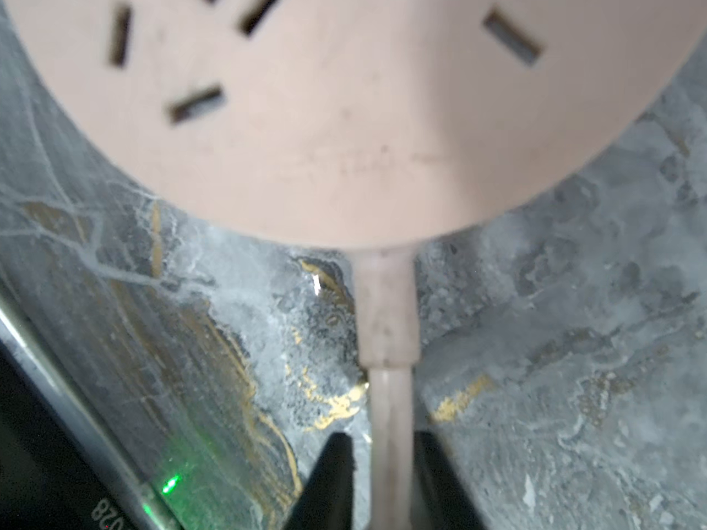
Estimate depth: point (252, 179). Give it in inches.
2.4 inches
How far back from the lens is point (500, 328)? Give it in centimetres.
10.1 centimetres
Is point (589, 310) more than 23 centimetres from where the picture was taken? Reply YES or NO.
NO
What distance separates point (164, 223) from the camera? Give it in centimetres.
11.0 centimetres
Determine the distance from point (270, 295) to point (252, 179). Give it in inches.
2.2 inches
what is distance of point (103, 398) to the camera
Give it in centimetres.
13.2 centimetres
